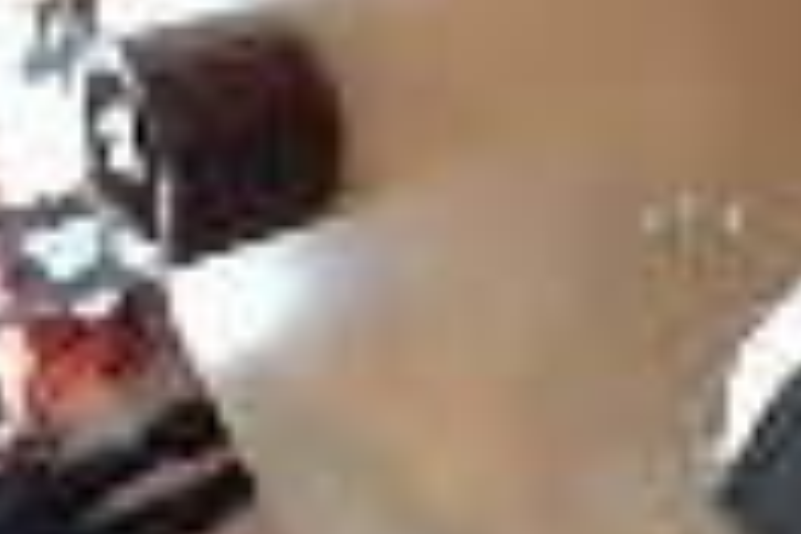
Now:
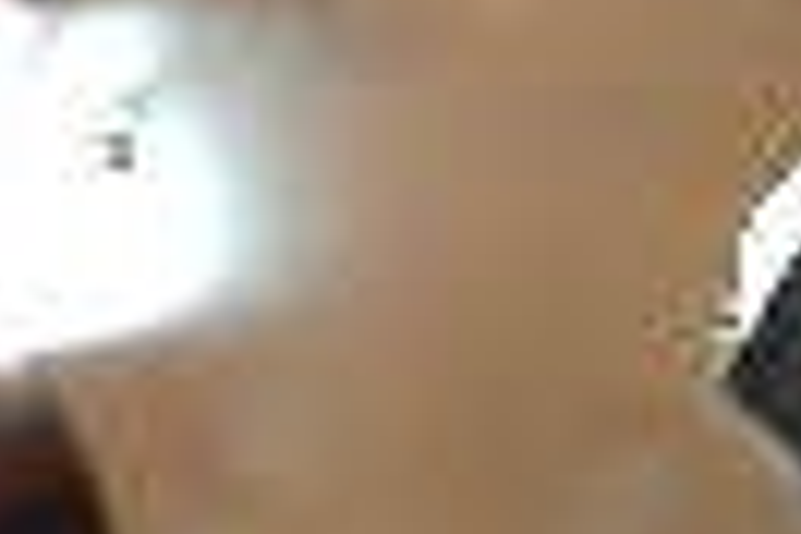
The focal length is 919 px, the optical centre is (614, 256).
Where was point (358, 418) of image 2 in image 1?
out of view
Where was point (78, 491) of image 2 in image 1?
[327, 110]
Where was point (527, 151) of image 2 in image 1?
out of view
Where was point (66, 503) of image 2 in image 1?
[316, 119]
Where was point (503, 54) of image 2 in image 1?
out of view
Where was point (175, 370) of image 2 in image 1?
out of view
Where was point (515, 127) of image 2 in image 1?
out of view
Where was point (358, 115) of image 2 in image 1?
out of view
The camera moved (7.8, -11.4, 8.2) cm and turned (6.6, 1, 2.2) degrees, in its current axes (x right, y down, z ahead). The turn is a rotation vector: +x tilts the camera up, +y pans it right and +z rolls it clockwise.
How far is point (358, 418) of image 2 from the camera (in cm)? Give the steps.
Same point in image 1: out of view, so can't triangulate
Depth by eye: about 19.8 cm
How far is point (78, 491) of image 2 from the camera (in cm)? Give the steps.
Same point in image 1: (327, 110)
Lens distortion: too large to triangulate
Depth by eye: about 34.5 cm
